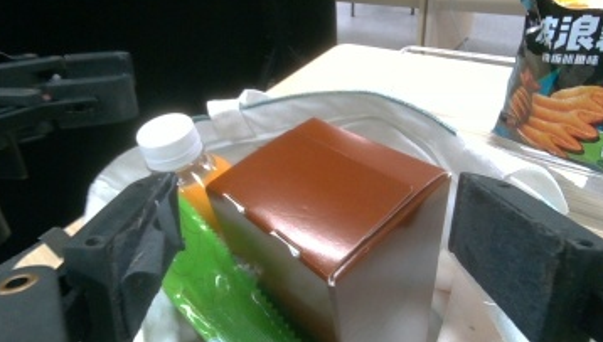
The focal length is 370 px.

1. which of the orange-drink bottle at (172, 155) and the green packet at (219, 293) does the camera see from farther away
The orange-drink bottle
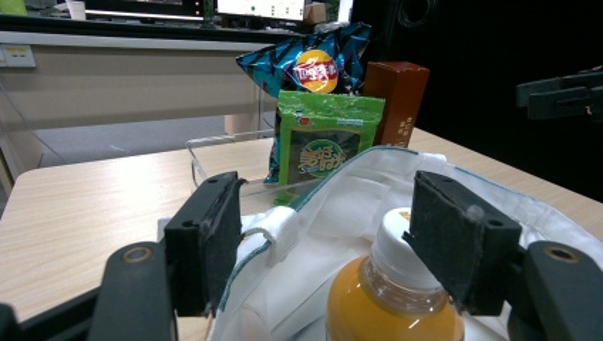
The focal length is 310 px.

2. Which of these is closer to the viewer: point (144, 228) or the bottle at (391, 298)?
The bottle at (391, 298)
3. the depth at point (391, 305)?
122 mm
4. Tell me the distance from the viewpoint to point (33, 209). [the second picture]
370 mm
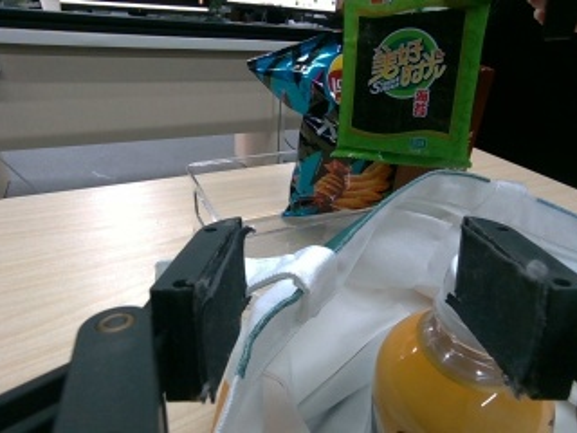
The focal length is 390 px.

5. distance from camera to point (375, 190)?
412 mm
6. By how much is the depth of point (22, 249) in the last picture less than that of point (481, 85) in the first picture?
94 mm
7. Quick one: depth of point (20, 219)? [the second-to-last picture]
351 mm
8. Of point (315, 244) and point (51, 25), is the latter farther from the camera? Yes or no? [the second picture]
Yes
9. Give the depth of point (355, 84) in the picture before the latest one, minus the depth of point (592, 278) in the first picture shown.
335 mm
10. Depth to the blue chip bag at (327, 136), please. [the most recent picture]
383 mm
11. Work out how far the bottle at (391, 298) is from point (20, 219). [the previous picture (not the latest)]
425 mm
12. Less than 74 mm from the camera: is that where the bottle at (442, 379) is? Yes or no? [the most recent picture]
No
